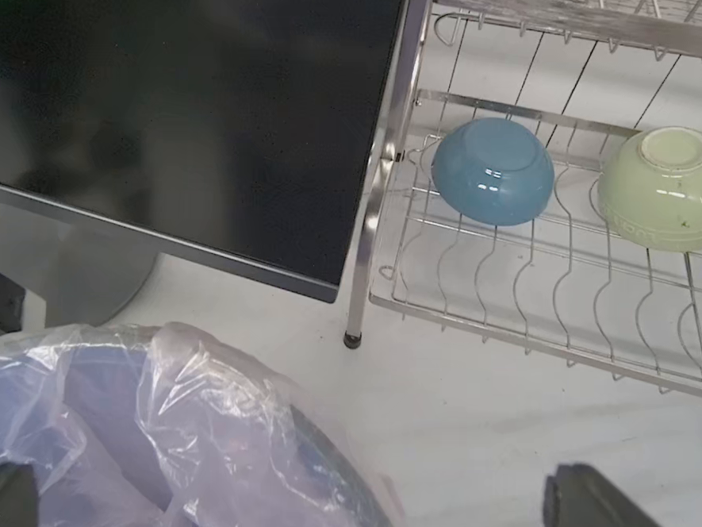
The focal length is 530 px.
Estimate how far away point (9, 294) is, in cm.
36.0
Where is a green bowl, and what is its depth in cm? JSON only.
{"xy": [672, 182], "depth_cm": 45.0}
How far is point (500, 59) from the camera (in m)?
0.59
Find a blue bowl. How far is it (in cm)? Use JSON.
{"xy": [492, 169], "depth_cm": 49.9}
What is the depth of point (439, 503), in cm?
41.4
